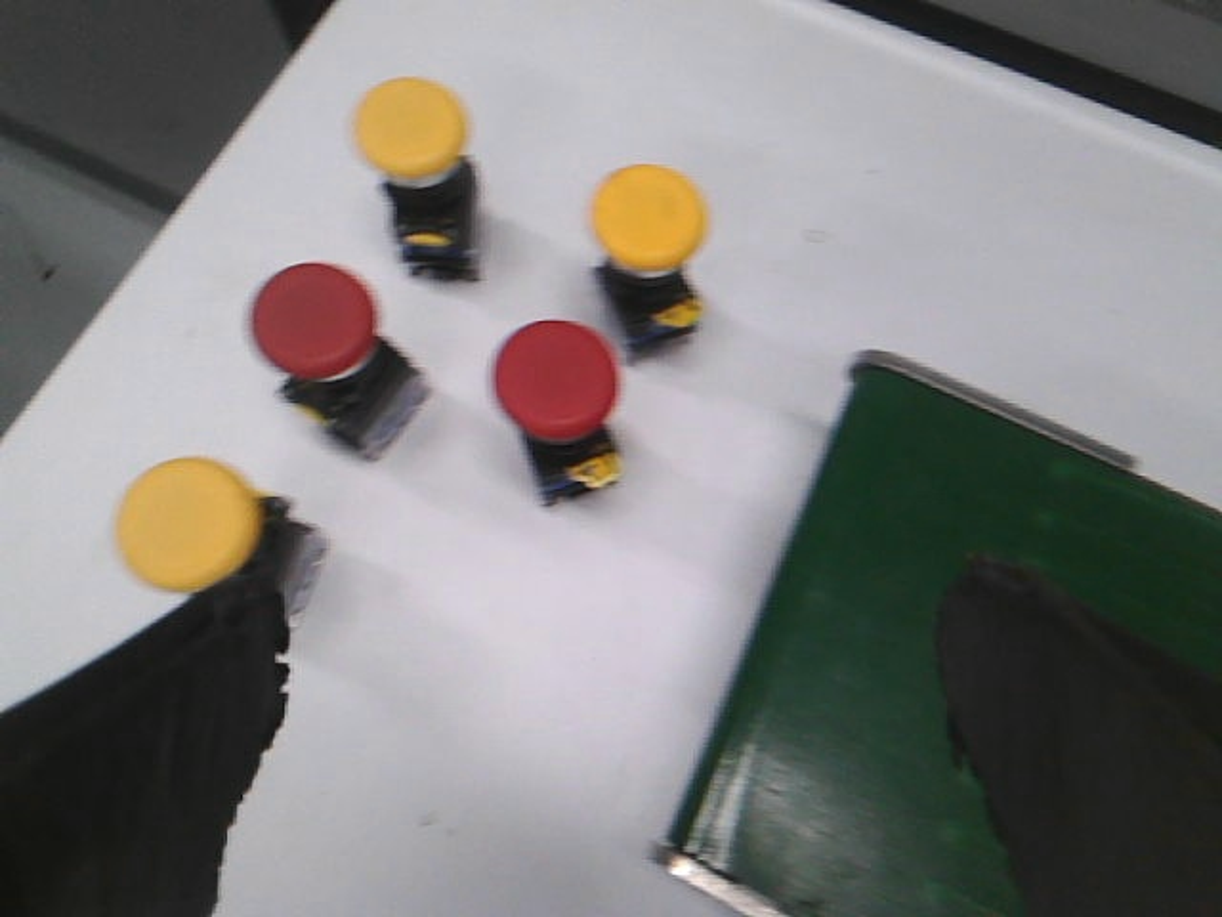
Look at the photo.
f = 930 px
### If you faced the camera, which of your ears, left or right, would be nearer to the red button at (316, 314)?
right

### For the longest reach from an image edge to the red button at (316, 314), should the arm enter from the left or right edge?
right

